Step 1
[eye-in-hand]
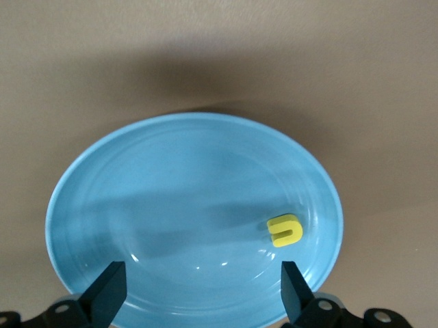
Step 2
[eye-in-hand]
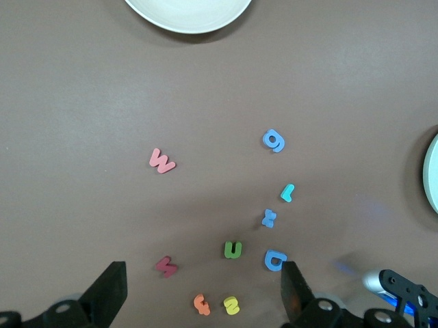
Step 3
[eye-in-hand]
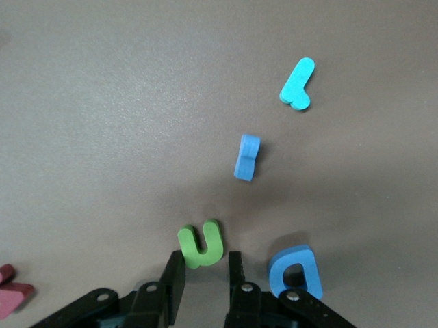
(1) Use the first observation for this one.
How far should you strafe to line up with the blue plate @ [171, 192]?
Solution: Estimate: 2.5cm to the left.
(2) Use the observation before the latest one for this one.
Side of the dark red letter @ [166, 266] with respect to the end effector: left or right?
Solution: Left, no doubt.
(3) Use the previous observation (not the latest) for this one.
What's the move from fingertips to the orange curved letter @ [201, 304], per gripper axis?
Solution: Move the gripper 1.9cm to the left, 15.8cm down and 20.9cm forward.
